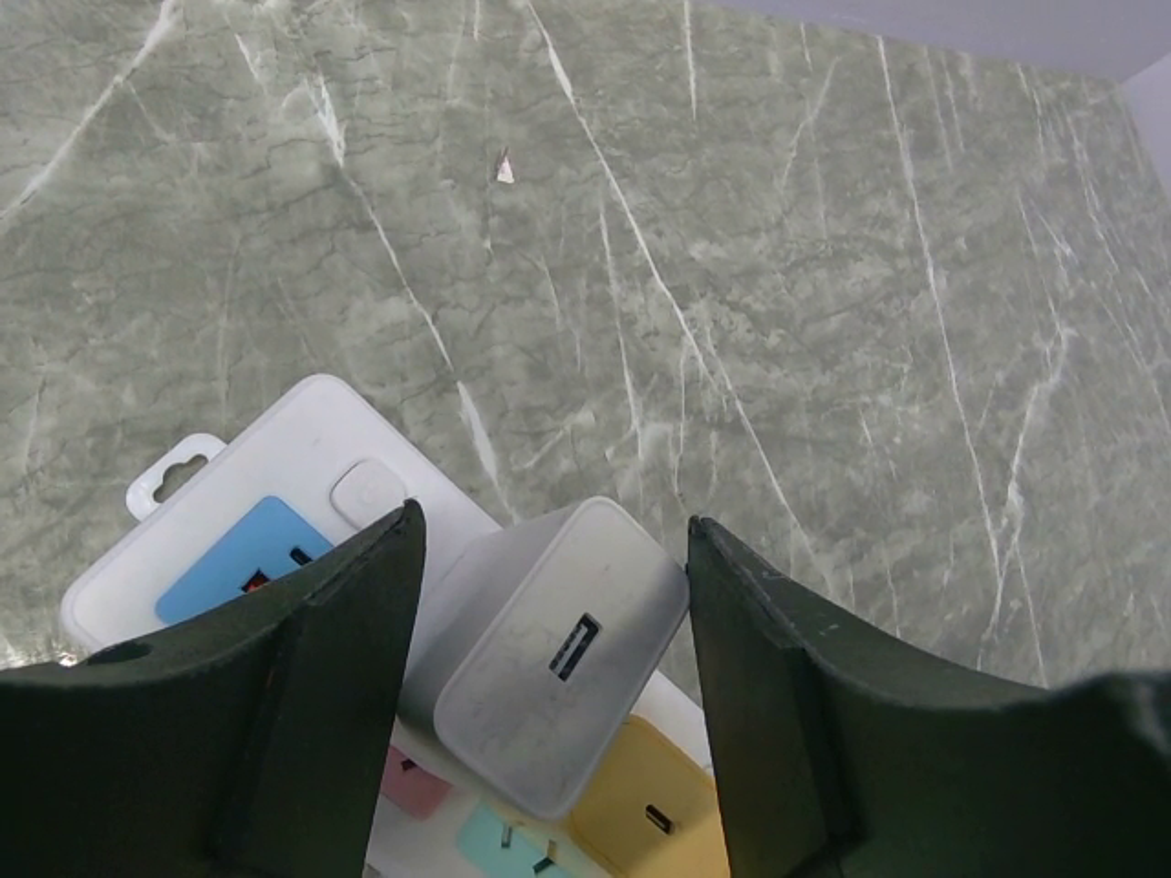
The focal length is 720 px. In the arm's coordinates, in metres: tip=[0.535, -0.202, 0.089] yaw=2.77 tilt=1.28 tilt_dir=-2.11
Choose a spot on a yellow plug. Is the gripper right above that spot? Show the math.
Yellow plug: at (644, 805)
Where the gripper would land: (554, 528)
Error right in the picture ~ 0.029 m
Error up in the picture ~ -0.054 m
Picture right, in the arm's axes = (cos(yaw), sin(yaw)) = (cos(2.77), sin(2.77)) = (-0.932, 0.363)
Picture up, in the arm's axes = (-sin(yaw), cos(yaw)) = (-0.363, -0.932)
Move = error right * picture right + error up * picture up = 0.029 * (-0.932, 0.363) + (-0.054) * (-0.363, -0.932) = (-0.007, 0.061) m
Target = tip + move = (0.535, -0.202) + (-0.007, 0.061) = (0.528, -0.141) m
Length of the move = sqrt((-0.007)**2 + 0.061**2) = 0.061 m
Lined up (within 0.02 m)? 0.061 >= 0.02, so no
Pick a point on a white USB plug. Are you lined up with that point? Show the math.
White USB plug: at (540, 670)
Where the gripper would land: (554, 528)
Error right in the picture ~ -0.007 m
Error up in the picture ~ -0.029 m
Picture right, in the arm's axes = (cos(yaw), sin(yaw)) = (cos(2.77), sin(2.77)) = (-0.932, 0.363)
Picture up, in the arm's axes = (-sin(yaw), cos(yaw)) = (-0.363, -0.932)
Move = error right * picture right + error up * picture up = -0.007 * (-0.932, 0.363) + (-0.029) * (-0.363, -0.932) = (0.017, 0.024) m
Target = tip + move = (0.535, -0.202) + (0.017, 0.024) = (0.552, -0.178) m
Length of the move = sqrt(0.017**2 + 0.024**2) = 0.029 m
Lined up (within 0.02 m)? 0.029 >= 0.02, so no
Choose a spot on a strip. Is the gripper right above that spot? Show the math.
Strip: at (302, 458)
Where the gripper would land: (554, 528)
Error right in the picture ~ -0.047 m
Error up in the picture ~ 0.020 m
Picture right, in the arm's axes = (cos(yaw), sin(yaw)) = (cos(2.77), sin(2.77)) = (-0.932, 0.363)
Picture up, in the arm's axes = (-sin(yaw), cos(yaw)) = (-0.363, -0.932)
Move = error right * picture right + error up * picture up = -0.047 * (-0.932, 0.363) + 0.020 * (-0.363, -0.932) = (0.037, -0.036) m
Target = tip + move = (0.535, -0.202) + (0.037, -0.036) = (0.572, -0.238) m
Length of the move = sqrt(0.037**2 + (-0.036)**2) = 0.052 m
Lined up (within 0.02 m)? 0.052 >= 0.02, so no
